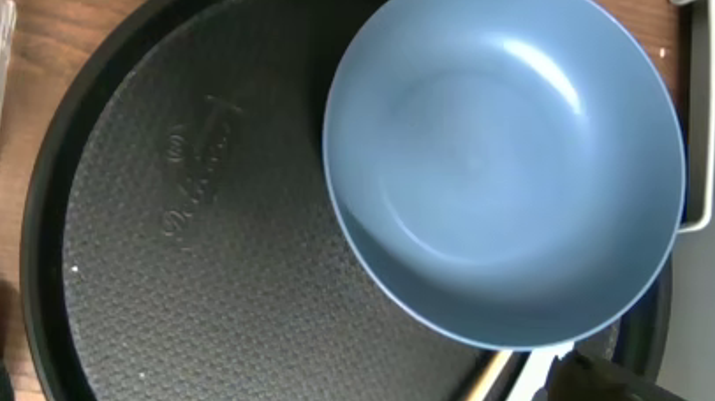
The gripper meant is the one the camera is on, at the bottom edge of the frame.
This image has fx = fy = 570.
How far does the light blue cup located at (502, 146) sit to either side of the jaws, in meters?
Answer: right: 0.133 meters
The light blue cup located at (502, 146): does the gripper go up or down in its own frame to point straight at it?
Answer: down
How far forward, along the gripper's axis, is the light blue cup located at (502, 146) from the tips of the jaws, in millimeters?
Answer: 248 millimeters
